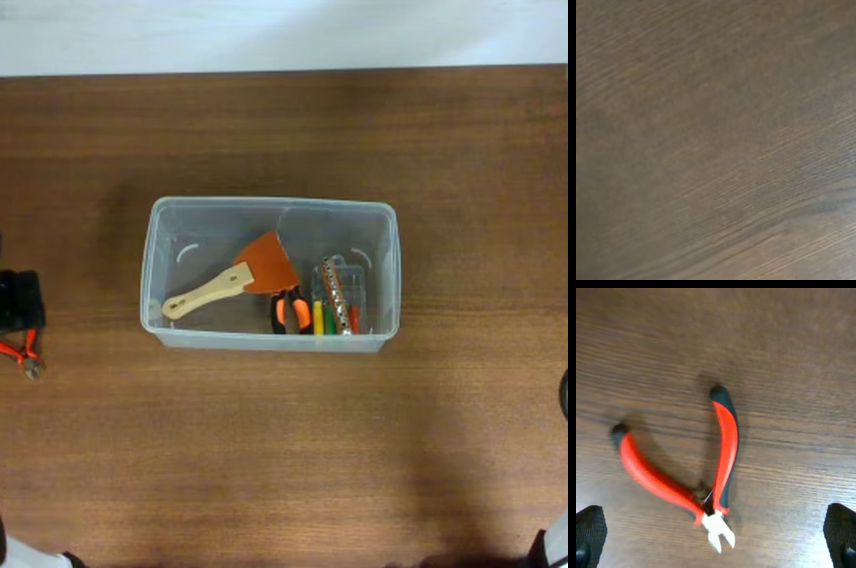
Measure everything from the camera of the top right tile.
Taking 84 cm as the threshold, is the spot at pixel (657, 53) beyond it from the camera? No.
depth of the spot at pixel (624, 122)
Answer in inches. Roughly 14 in.
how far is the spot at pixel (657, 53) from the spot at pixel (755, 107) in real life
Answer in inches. Roughly 4 in.
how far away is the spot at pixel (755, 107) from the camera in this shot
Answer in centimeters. Roughly 34 cm.
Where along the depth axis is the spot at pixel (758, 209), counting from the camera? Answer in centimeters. Roughly 35 cm.
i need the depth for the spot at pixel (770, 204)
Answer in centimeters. Roughly 35 cm.
